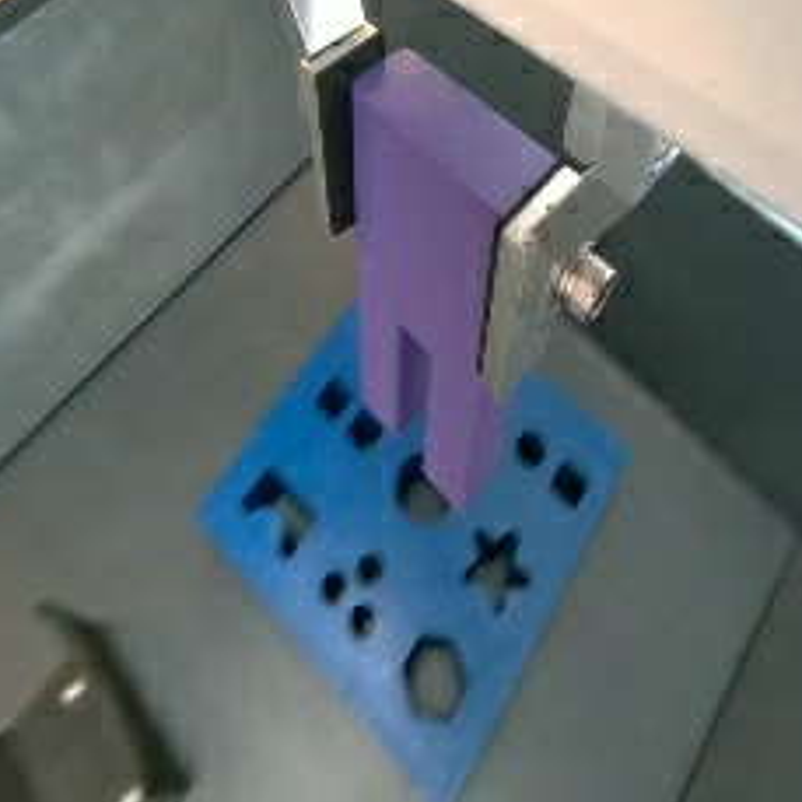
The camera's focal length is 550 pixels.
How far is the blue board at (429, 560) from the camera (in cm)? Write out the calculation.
Actual size ≈ 23.6 cm
Opposite edges: (236, 459), (543, 620)
Apparent size = sqrt((543 - 236)^2 + (620 - 459)^2) = 347 px
Depth = focal length * actual size / apparent size = 550 * 23.6 / 347 = 37.4 cm
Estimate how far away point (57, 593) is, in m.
0.431
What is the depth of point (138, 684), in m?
0.405
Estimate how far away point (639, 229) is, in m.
0.412
